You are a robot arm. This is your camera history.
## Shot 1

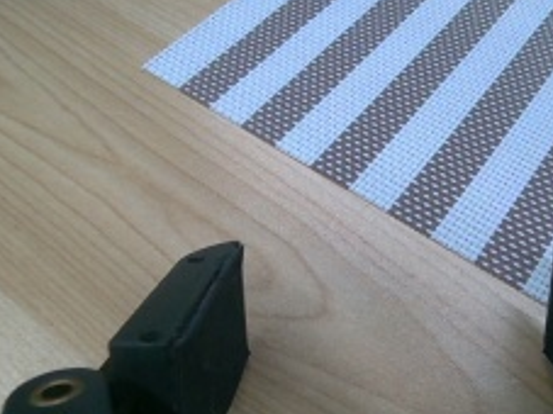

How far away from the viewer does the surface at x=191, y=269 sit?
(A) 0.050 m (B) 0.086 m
B

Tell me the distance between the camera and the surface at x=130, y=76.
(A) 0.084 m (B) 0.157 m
B

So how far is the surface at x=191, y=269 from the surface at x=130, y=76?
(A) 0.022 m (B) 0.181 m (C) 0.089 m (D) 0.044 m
C

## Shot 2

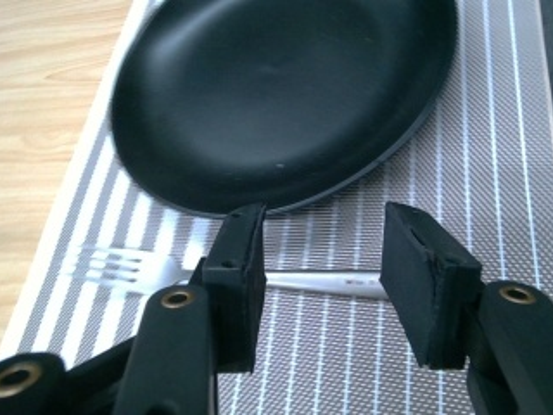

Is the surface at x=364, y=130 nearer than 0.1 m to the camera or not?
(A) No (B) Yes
A

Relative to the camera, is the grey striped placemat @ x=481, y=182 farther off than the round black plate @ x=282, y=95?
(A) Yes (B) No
B

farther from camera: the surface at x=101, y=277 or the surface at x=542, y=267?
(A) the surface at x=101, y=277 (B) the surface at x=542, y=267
A

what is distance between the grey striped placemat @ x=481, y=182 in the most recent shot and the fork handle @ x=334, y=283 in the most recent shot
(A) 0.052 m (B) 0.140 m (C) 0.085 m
C

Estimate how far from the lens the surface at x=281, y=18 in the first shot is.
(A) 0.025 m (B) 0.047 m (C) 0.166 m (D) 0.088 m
C

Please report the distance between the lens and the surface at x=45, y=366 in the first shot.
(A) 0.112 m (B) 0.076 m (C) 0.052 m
A

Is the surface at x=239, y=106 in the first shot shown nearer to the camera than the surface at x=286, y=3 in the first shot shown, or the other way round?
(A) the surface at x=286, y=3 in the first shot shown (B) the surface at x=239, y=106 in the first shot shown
B

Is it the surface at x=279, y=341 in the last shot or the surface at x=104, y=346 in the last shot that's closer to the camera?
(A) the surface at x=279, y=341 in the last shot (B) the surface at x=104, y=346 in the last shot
A

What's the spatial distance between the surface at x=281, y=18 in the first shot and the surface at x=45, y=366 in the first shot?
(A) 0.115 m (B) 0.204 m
A

